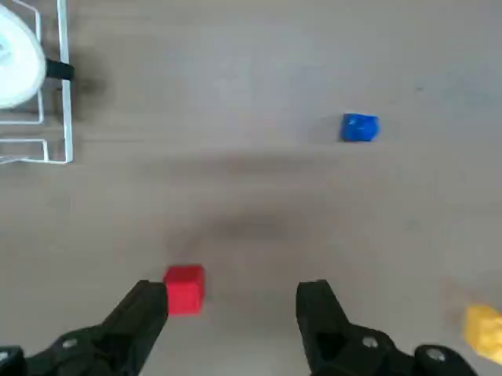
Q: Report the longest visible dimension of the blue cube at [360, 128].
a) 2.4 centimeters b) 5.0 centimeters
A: b
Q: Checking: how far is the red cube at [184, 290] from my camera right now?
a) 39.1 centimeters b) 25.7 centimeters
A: a
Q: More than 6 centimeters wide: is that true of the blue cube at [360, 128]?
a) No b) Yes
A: a
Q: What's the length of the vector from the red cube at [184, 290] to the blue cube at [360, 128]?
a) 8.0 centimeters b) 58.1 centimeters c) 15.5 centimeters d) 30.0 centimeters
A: d
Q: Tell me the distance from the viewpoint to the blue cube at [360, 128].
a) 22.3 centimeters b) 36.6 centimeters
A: b
